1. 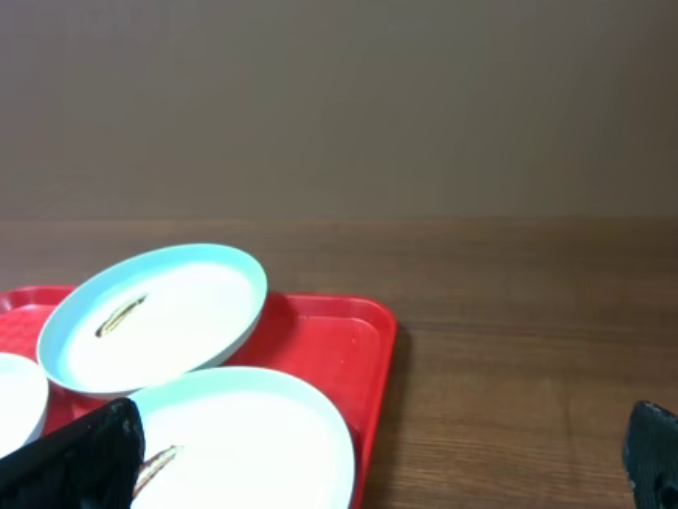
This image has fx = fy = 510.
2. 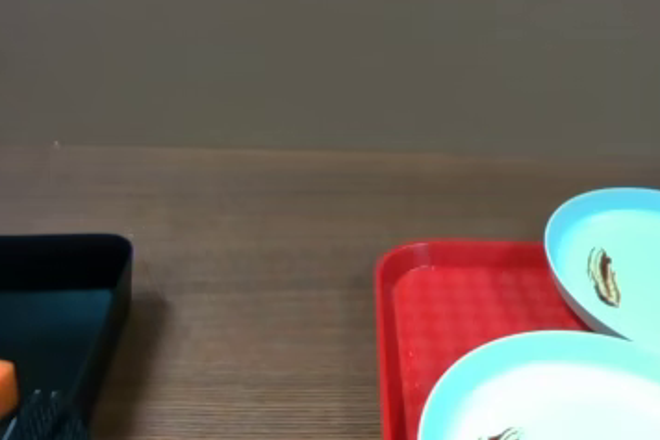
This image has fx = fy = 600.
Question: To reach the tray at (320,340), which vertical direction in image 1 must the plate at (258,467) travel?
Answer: up

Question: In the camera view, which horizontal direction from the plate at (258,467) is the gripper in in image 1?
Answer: right

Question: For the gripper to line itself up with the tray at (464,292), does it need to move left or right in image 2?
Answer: right

